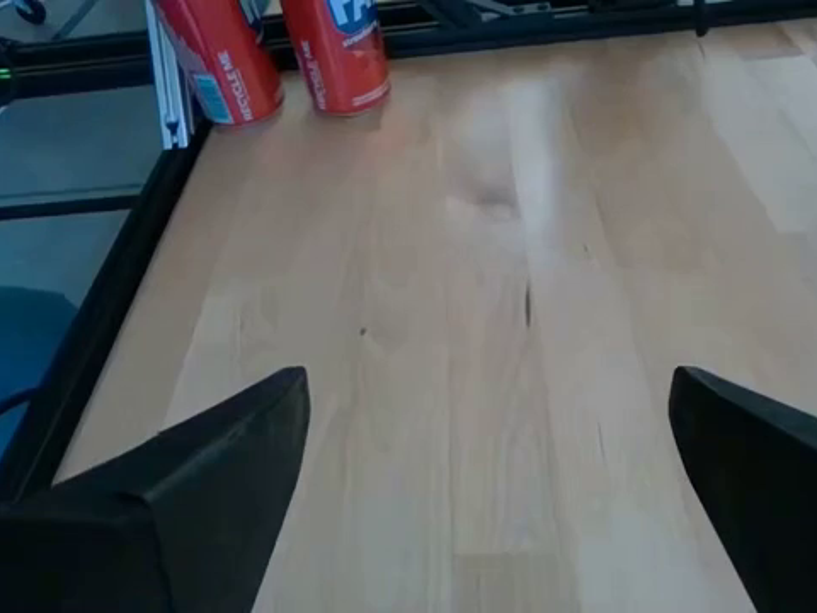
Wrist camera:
Looking at the image, does the red can @ (228, 67) sit to the right of the end effector? True or false? -> False.
Give the along-axis distance from the fingertip plane to the red can @ (228, 67). -> 32.9cm.
